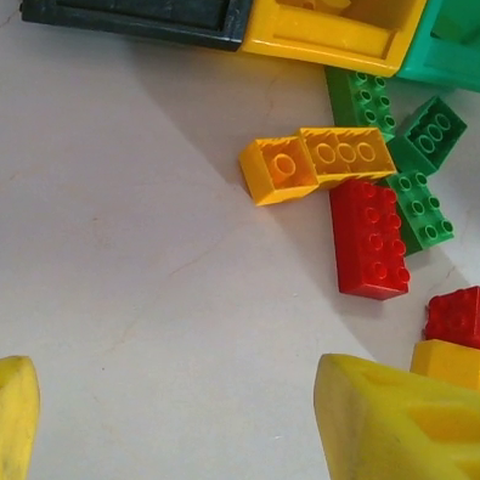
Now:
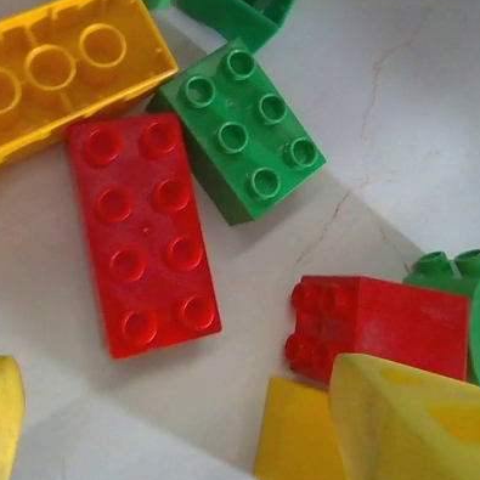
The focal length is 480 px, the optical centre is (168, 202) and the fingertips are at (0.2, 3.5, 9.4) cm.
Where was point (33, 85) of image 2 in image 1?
[340, 157]
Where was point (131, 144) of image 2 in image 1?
[378, 193]
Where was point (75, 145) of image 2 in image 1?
[351, 187]
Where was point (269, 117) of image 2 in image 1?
[433, 206]
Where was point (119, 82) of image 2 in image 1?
[371, 168]
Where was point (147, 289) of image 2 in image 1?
[382, 255]
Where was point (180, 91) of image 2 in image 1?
[395, 181]
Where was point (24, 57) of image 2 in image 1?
[337, 145]
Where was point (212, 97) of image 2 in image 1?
[409, 188]
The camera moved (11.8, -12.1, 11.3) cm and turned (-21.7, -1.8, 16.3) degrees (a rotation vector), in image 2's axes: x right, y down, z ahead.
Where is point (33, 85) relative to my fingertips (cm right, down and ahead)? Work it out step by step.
In image 1: (340, 157)
Lens distortion: small
Corrected for the turn = (340, 157) rotated by (21.7, 1.8, -16.3) degrees = (332, -102)
Disparity in x = 332 - 33 = 299 px
Pixels from centre = 332 - 168 = 164 px
Depth = (focal length * move right - pixels from centre * move ahead) / disparity = (480 * 11.8 - 164 * 11.3) / 299 = (5664 - 1853.2) / 299 = 3810.8 / 299 = 12.7 cm
Right of the camera = (x - centre x) * depth / focal length = (33 - 168) * 12.7 / 480 = -3.6 cm
Down from the camera = (y - centre y) * depth / focal length = (85 - 202) * 12.7 / 480 = -3.1 cm
Offset = (right, down, depth) - fingertips = (-3.6, -3.1, 12.7) - (0.2, 3.5, 9.4) = (-3.8, -6.6, 3.3) cm
Would the fingertips close on that exact spot? no
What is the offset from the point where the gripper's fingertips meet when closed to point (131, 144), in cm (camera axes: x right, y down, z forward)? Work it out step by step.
In image 1: (378, 193)
Lens distortion: small
Corrected for the turn = (378, 193) rotated by (21.7, 1.8, -16.3) degrees = (380, -71)
Disparity in x = 380 - 131 = 249 px
Pixels from centre = 380 - 168 = 212 px
Depth = (focal length * move right - pixels from centre * move ahead) / disparity = (480 * 11.8 - 212 * 11.3) / 249 = (5664 - 2395.6) / 249 = 3268.4 / 249 = 13.1 cm
Right of the camera = (x - centre x) * depth / focal length = (131 - 168) * 13.1 / 480 = -1.0 cm
Down from the camera = (y - centre y) * depth / focal length = (144 - 202) * 13.1 / 480 = -1.6 cm
Offset = (right, down, depth) - fingertips = (-1.0, -1.6, 13.1) - (0.2, 3.5, 9.4) = (-1.2, -5.1, 3.7) cm
Would the fingertips close on that exact spot? no
